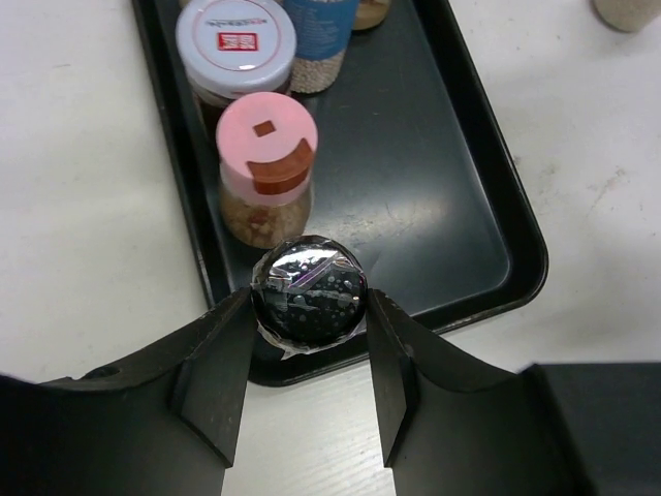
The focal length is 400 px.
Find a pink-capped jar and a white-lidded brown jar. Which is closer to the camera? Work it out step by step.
Pink-capped jar: pixel (266, 138), depth ~ 18.7 cm
White-lidded brown jar: pixel (234, 43), depth ~ 20.7 cm
Comparison: 18.7 < 20.7
Closer to the camera: pink-capped jar
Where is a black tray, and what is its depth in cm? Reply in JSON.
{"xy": [418, 191], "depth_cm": 31.1}
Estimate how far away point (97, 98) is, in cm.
28.9
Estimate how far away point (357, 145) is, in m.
0.312
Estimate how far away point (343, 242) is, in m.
0.294
